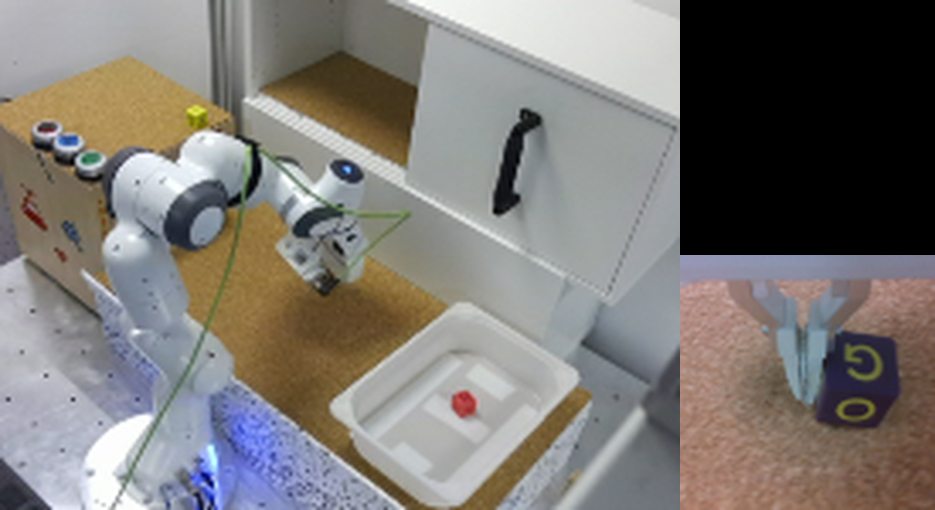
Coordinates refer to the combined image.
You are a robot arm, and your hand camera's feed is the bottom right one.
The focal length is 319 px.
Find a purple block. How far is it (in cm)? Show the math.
Location: (857, 383)
Opposite edges: (827, 376), (896, 385)
Span in the image = sqrt((896 - 827)^2 + (385 - 376)^2) = 70 px
True span: about 3.4 cm
Depth = focal length * true span / span in the image = 319 * 3.4 / 70 = 15.5 cm
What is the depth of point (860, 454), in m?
0.167
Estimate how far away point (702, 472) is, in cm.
18.3
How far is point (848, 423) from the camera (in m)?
0.176
